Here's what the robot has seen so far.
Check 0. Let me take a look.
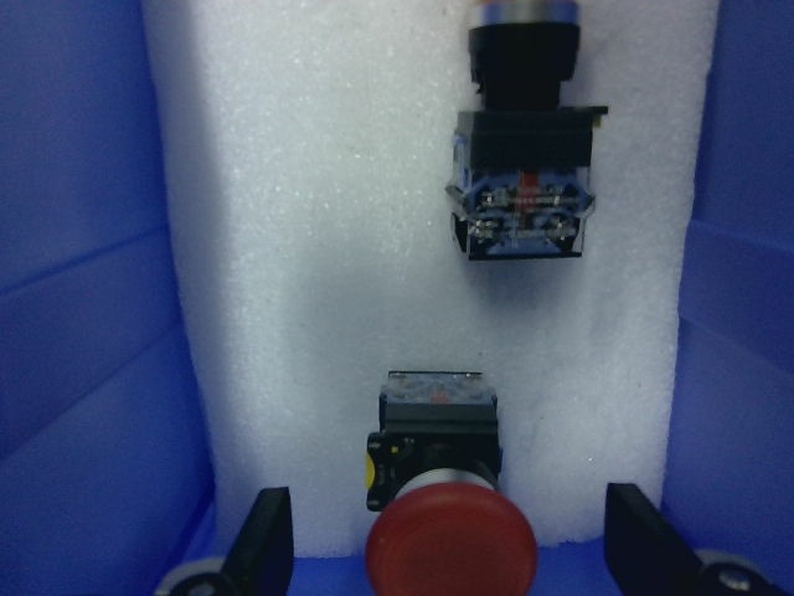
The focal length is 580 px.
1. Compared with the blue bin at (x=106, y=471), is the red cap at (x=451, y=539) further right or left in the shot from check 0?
Right.
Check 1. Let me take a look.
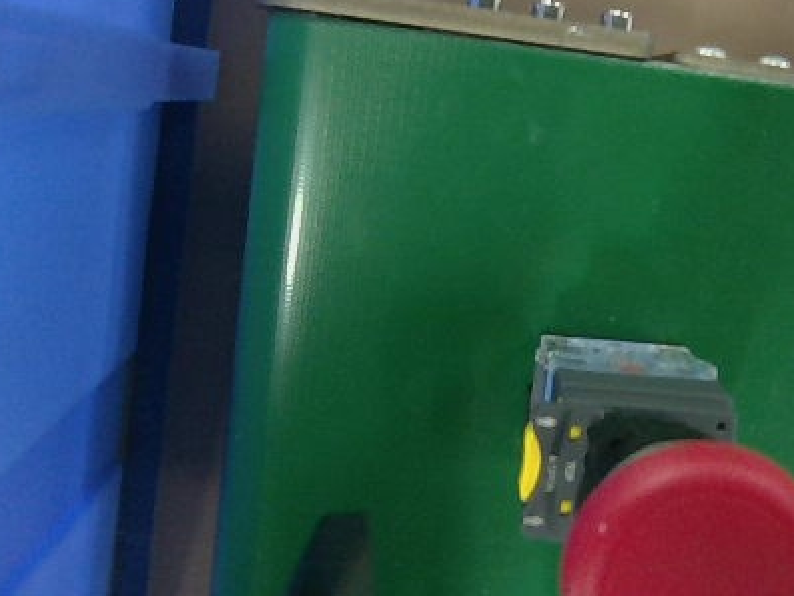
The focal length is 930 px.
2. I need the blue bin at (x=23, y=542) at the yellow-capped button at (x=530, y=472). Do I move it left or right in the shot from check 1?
Right.
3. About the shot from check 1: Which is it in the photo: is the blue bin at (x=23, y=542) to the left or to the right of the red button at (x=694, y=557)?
Left.
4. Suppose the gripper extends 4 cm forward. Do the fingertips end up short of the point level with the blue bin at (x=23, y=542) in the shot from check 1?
No.
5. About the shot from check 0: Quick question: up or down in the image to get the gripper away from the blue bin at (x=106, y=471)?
Down.
